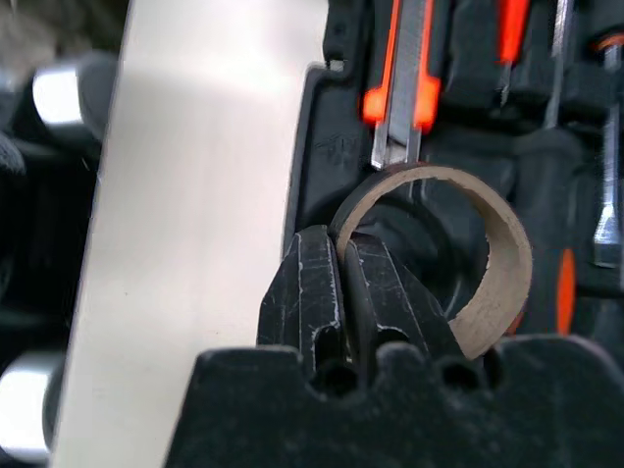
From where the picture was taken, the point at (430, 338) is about 63 millimetres away.
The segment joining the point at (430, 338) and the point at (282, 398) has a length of 25 millimetres.
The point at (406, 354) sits 62 millimetres from the camera.
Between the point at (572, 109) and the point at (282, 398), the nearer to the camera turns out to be the point at (282, 398).
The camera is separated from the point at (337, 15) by 137 millimetres.
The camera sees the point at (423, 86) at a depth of 133 millimetres.
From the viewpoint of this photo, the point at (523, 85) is 133 millimetres away.
